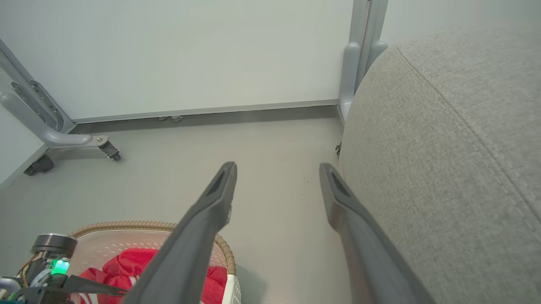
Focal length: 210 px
Prompt: Give me the depth of the spot at pixel (192, 172). Report lengths in cm. A rough figure will do. Spell it out.
Response: fifty-eight centimetres

Prompt: How far off is the spot at pixel (165, 97) from whoever took this picture? Report lengths in cm. A rough figure will do. Spell it out.
Response: sixty-four centimetres

Prompt: Checking: how far is the spot at pixel (439, 62) from my camera right now? Report lengths in cm. A rough figure will do. Spell it out.
Response: nineteen centimetres

Prompt: I want to know how far the spot at pixel (481, 204) is from the camera. Report lengths in cm. A rough figure will do. Spell it out.
Response: eleven centimetres

Prompt: what is distance of the spot at pixel (390, 113) to the camera
Report lengths in cm. A rough figure will do. Spell it out.
Response: twenty-one centimetres

Prompt: what depth is the spot at pixel (95, 219) at
Report lengths in cm. A rough figure will do. Spell it out.
Response: fifty-one centimetres

